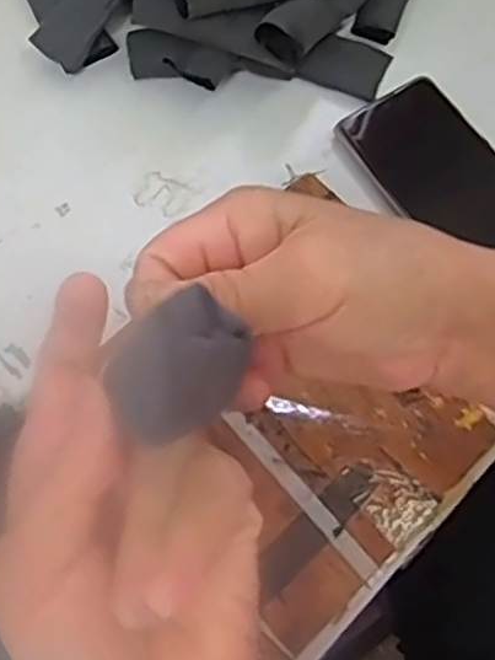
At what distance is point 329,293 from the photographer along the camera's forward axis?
0.748ft

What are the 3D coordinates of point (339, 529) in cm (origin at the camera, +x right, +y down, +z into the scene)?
(4.4, 9.5, 41.6)

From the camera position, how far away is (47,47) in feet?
1.58

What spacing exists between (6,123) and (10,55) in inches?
2.10

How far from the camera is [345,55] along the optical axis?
495 mm

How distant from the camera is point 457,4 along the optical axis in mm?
518

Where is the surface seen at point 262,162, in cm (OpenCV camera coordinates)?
(0.9, -10.8, 48.1)

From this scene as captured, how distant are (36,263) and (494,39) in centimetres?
34.3

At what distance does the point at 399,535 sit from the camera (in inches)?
16.47

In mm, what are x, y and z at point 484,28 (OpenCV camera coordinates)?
(165, -210, 518)

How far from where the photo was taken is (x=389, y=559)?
0.42 metres

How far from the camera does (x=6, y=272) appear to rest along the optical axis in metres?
0.46

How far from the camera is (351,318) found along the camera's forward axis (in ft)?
0.76

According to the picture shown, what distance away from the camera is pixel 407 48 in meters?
0.51

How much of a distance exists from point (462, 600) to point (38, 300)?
0.38 meters
